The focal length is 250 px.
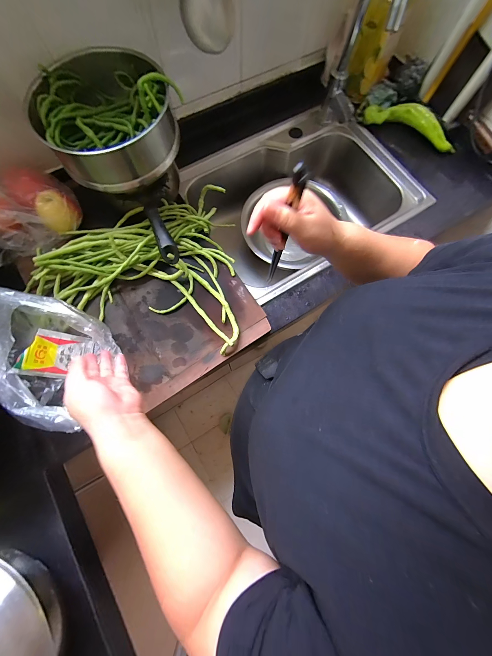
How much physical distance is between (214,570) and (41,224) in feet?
2.098

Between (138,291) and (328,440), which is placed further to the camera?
(138,291)

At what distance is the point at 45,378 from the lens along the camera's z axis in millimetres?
413

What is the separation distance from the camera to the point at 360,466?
0.172m

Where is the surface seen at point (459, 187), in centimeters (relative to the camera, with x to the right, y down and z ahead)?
(59.2, -38.8, 68.1)

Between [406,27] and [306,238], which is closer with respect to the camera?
[306,238]

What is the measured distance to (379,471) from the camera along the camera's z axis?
16.3cm

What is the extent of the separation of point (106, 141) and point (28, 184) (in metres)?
0.208

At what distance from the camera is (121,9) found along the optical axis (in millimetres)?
513

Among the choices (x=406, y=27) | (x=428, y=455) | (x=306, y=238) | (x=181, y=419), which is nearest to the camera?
(x=428, y=455)

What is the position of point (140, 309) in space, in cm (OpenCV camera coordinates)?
(-22.0, -3.8, 51.4)

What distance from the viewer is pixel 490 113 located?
62.0cm

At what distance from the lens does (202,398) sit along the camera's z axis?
49.84 inches

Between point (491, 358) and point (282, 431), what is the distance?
16.1cm

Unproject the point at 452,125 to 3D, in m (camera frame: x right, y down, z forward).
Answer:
(0.550, -0.540, 0.655)

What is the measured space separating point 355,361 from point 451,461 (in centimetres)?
9.4

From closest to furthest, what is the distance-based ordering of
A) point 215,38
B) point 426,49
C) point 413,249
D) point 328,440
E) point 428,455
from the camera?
point 428,455 < point 328,440 < point 413,249 < point 215,38 < point 426,49

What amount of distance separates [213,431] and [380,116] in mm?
1344

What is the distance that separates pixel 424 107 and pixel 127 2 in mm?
733

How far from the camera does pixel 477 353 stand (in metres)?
0.171

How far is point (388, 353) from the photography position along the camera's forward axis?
0.693 feet

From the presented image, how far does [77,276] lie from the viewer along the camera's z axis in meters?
0.524
